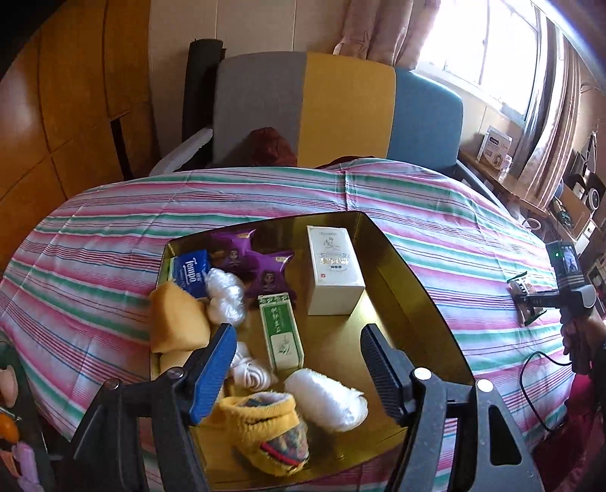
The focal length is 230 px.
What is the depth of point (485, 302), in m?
0.295
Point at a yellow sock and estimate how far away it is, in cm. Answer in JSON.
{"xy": [264, 427], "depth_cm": 13.4}
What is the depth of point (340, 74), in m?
0.690
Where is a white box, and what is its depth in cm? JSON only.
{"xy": [335, 271], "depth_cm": 23.5}
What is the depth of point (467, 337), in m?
0.247
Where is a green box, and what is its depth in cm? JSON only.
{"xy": [282, 331], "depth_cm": 20.6}
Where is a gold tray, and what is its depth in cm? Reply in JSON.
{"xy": [409, 302], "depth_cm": 25.2}
